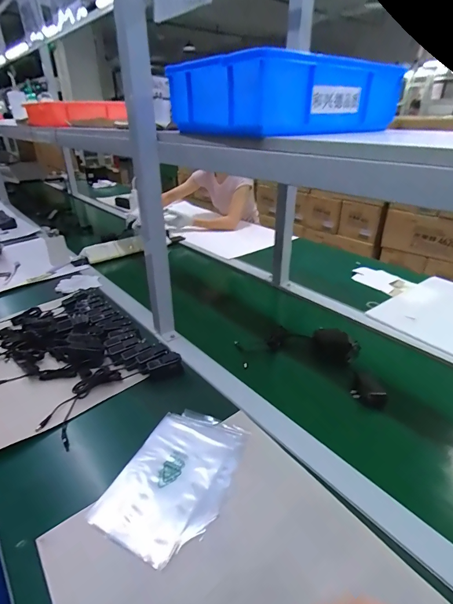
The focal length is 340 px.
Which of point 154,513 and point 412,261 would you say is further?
point 412,261

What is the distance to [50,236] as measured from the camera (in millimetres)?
1210

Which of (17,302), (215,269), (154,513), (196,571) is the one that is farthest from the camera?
(215,269)

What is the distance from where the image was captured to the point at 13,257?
1480mm

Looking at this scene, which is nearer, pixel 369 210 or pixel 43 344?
pixel 43 344

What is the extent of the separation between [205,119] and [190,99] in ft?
0.125

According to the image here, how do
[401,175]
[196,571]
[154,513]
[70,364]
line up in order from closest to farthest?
[196,571], [154,513], [70,364], [401,175]

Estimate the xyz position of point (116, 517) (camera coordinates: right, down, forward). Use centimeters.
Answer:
(-15.3, 29.9, 47.2)

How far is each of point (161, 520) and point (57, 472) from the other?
0.640ft

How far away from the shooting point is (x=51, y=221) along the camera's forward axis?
1.819 m

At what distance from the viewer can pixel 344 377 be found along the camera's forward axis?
78.5 centimetres

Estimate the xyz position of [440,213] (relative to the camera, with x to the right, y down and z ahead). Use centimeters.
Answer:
(130.0, -54.0, 206.7)

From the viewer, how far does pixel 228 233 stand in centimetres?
162.6

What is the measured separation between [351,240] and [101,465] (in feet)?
7.802

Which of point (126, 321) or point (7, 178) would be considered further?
point (7, 178)

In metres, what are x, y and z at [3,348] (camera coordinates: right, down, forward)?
(-0.521, 0.109, 0.794)

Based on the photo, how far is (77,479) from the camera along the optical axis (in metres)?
0.528

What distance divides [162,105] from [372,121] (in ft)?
1.530

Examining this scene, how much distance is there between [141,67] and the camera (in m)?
0.621

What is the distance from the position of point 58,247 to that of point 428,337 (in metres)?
1.216

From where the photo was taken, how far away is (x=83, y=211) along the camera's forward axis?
2326mm

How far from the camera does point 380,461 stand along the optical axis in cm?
73.6

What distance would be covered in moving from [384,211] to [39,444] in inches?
93.10
